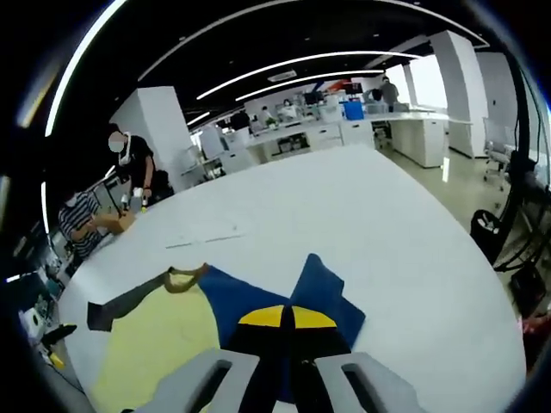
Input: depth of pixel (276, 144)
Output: Somewhere near 450.8 centimeters.
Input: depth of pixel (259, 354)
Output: Somewhere near 6.1 centimeters.
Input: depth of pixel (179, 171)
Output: Somewhere near 247.7 centimeters.
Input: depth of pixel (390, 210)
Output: Somewhere near 32.6 centimeters.
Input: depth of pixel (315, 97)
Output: Somewhere near 480.5 centimeters.
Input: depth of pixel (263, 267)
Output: Somewhere near 30.6 centimeters.
